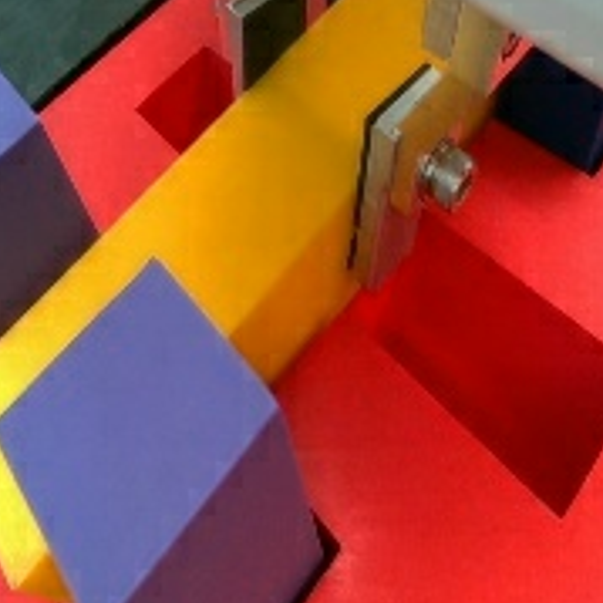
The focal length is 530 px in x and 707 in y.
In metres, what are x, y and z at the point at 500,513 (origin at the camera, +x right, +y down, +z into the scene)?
(0.042, 0.034, 0.112)

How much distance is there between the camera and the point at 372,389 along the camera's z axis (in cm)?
12.8

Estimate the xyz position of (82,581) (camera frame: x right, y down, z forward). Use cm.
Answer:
(-2.6, 2.5, 6.2)

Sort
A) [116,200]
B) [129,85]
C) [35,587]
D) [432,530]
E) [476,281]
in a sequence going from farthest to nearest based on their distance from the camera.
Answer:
[129,85]
[116,200]
[476,281]
[432,530]
[35,587]

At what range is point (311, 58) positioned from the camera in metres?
0.137

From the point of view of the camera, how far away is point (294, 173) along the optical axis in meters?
0.120

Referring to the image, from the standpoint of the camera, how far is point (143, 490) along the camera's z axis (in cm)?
6.6

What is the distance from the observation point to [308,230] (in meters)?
0.113

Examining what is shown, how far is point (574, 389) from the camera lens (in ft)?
0.458

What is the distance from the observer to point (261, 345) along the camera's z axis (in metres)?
0.115

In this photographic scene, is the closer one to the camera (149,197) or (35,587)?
(35,587)

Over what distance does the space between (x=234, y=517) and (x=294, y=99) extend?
0.275ft

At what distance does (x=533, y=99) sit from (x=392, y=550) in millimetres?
99

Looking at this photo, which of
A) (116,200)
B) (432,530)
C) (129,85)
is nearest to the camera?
(432,530)

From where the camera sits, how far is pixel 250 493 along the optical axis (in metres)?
0.074

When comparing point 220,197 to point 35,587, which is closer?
point 35,587

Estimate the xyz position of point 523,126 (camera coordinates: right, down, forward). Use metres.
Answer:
(0.064, -0.038, 0.154)

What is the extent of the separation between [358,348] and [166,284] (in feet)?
0.217

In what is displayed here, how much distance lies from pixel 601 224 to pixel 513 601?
0.078 m

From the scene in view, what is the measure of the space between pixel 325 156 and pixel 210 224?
2.9 cm

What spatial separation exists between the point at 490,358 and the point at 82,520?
0.127 metres

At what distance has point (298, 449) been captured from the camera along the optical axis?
0.124 metres
